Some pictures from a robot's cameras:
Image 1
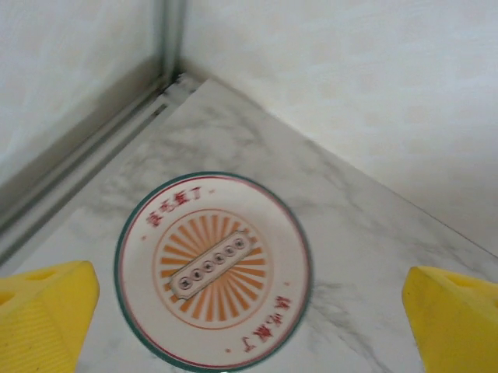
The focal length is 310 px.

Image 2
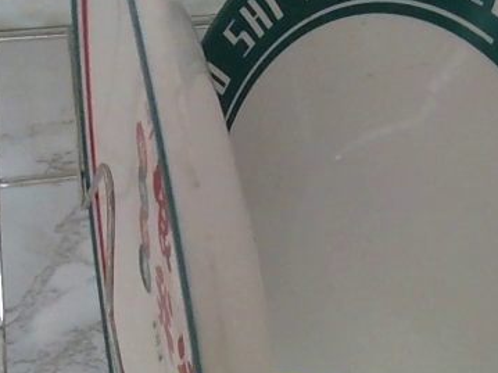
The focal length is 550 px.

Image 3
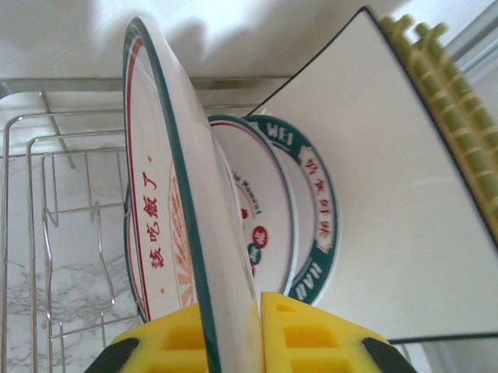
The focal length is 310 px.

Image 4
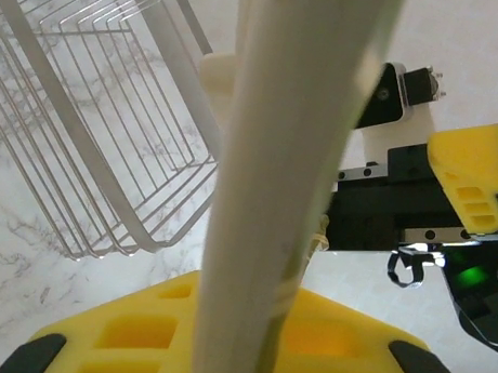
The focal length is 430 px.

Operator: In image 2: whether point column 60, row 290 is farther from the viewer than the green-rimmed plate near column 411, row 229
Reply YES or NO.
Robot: YES
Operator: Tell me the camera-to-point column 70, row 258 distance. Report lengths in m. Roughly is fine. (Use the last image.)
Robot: 0.36 m
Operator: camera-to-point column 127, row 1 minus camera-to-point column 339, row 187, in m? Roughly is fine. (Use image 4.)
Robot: 0.30 m
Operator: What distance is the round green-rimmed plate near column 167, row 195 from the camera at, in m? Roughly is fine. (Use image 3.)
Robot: 0.18 m
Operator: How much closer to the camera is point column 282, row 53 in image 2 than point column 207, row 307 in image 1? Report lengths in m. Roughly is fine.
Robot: 0.13 m
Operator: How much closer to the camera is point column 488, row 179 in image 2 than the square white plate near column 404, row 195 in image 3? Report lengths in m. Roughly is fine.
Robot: 0.08 m
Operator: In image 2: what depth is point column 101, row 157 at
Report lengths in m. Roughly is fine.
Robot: 0.18 m
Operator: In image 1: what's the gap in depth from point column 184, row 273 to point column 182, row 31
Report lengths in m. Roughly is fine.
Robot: 0.10 m
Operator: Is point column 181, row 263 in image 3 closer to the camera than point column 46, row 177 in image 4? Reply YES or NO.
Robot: YES
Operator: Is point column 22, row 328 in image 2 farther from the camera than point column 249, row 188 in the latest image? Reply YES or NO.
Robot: YES
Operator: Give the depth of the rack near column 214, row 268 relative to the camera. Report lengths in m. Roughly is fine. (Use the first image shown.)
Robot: 0.32 m
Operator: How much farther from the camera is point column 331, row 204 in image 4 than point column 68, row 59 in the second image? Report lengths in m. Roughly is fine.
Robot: 0.05 m
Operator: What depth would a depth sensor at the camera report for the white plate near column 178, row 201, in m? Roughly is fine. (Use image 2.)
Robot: 0.06 m
